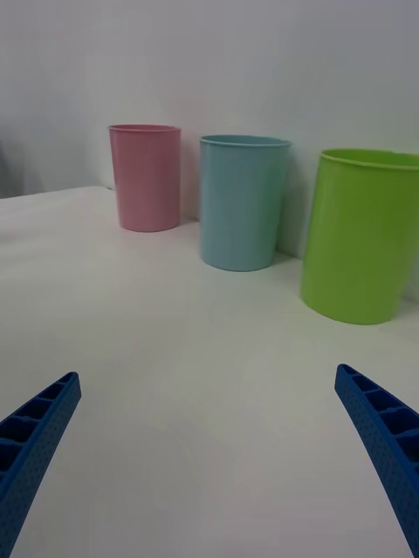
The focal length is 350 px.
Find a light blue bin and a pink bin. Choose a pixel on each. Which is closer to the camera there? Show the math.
Light blue bin: pixel (242, 190), depth ≈ 56.5 cm
Pink bin: pixel (146, 169), depth ≈ 73.3 cm
Compare the depths: 56.5 < 73.3
Closer: light blue bin
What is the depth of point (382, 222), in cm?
42.6
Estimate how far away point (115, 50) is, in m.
0.894
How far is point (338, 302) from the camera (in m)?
0.494
